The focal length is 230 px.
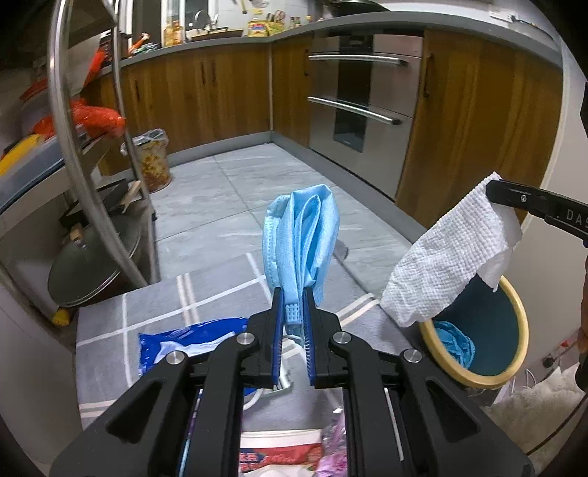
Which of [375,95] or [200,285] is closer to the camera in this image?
[200,285]

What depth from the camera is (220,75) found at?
3.427 feet

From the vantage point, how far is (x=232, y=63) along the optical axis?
102.5 centimetres

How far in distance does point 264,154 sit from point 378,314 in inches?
50.28

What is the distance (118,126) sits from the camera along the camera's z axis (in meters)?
0.372

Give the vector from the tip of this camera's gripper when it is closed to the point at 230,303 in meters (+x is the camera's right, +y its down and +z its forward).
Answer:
(-0.091, 0.060, 0.190)

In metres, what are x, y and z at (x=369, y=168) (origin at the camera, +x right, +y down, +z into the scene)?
(0.303, -0.280, 0.816)

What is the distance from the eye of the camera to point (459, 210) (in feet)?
0.540

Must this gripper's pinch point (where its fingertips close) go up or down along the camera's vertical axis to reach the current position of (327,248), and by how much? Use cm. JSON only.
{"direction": "up", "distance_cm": 3.1}

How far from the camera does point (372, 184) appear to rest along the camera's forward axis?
834 mm

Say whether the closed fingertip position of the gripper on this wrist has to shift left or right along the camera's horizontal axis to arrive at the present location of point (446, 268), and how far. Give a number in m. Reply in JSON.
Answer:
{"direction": "right", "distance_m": 0.150}

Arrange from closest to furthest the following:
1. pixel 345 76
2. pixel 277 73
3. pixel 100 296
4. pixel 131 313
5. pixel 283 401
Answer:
1. pixel 283 401
2. pixel 131 313
3. pixel 100 296
4. pixel 345 76
5. pixel 277 73

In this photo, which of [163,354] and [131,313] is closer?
[163,354]

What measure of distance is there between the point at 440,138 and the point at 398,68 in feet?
0.872

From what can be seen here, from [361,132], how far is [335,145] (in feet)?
0.598

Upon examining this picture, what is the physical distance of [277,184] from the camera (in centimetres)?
105.7

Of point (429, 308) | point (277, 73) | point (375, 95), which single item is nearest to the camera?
point (429, 308)

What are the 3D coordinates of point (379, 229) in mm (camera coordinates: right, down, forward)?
(335, -42, 812)

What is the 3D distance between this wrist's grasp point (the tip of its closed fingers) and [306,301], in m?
0.030

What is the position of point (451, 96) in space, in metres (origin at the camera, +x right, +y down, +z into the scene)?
(0.430, -0.388, 0.400)

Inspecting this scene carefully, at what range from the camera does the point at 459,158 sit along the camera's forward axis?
46.6 cm

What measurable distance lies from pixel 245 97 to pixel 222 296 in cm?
135.5

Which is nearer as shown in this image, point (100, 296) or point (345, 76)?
point (100, 296)

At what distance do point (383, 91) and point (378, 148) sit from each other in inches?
8.51

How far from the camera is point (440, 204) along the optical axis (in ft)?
1.901

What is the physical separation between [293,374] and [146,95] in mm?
1452

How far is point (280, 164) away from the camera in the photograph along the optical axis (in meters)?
1.229
